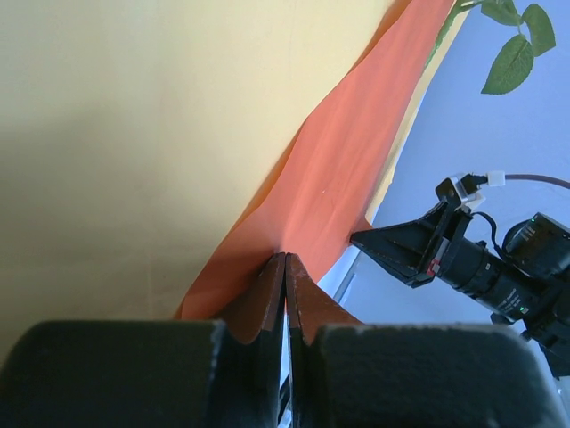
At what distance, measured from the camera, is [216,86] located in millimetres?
76

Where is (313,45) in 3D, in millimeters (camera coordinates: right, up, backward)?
(8, 55, -110)

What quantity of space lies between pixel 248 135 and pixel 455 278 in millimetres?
361

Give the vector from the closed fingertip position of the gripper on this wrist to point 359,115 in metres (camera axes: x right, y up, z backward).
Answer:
(0.042, 0.075, -0.046)

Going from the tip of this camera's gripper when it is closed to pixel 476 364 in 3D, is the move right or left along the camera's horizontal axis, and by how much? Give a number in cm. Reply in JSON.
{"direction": "right", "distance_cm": 1.9}

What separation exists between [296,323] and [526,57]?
63.2 cm

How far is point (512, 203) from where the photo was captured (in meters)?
0.61

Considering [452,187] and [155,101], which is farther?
[452,187]

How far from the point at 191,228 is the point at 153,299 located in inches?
0.81

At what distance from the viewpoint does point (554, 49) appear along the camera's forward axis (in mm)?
509

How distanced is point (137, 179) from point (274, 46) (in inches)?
1.99

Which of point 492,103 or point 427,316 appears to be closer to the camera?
point 492,103

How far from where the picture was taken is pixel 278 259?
132mm

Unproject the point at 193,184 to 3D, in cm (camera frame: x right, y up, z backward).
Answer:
(-2.3, 0.9, -8.4)

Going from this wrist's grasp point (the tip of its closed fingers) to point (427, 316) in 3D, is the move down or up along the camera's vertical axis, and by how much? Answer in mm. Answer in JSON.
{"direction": "down", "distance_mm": 198}

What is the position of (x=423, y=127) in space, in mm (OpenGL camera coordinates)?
(244, 166, -625)

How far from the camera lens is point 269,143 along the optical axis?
0.369ft

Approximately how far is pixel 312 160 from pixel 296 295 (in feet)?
0.25

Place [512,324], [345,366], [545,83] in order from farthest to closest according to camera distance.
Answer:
[545,83] > [512,324] > [345,366]

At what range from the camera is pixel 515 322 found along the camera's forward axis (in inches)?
15.23

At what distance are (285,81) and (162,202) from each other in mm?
54

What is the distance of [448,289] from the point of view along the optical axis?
72.3 cm

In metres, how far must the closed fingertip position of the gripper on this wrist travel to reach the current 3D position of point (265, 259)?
0.008

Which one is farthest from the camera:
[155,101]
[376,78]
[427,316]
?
[427,316]

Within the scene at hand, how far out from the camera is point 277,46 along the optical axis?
0.09 metres

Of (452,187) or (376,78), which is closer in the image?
(376,78)

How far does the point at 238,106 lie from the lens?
8.7 centimetres
